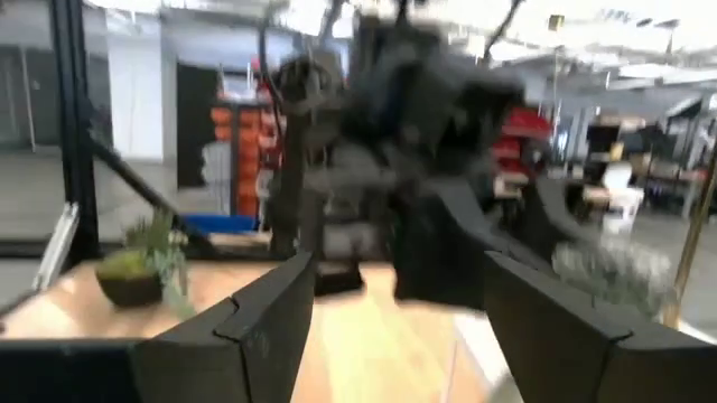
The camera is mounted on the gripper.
Is the spot at (270, 131) less than 200 cm away from where the picture was taken? Reply YES or NO. -> NO
What is the true 3D distance from the spot at (569, 273) to the spot at (270, 131) in centimetres? -> 254.9 cm
Depth to the spot at (430, 78), please. Give it in centimetres. -> 18.4 cm
Check whether the distance from the camera to the spot at (514, 266) exceeds 4 cm. Reply YES or NO. -> YES
Check whether the distance from the camera to the spot at (569, 273) exceeds 40 cm. Reply YES or NO. -> NO
Tell me which of the spot at (565, 38) and the spot at (428, 196) sits nearer to the lens. -> the spot at (428, 196)
